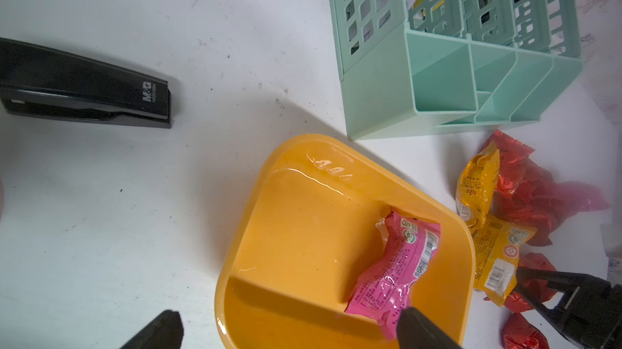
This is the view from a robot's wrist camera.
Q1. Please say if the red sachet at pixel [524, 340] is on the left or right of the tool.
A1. I'd say right.

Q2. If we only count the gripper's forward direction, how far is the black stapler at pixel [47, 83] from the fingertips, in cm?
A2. 8.6 cm or so.

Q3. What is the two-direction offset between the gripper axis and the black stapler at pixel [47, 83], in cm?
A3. Move 14.5 cm left and 7.9 cm up.

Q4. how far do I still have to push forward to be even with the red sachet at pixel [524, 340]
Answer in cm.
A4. The red sachet at pixel [524, 340]: 13.6 cm.

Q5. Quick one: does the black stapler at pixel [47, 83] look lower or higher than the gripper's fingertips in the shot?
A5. The black stapler at pixel [47, 83] is higher in the shot.

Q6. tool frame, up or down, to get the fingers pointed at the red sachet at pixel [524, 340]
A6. Move down.

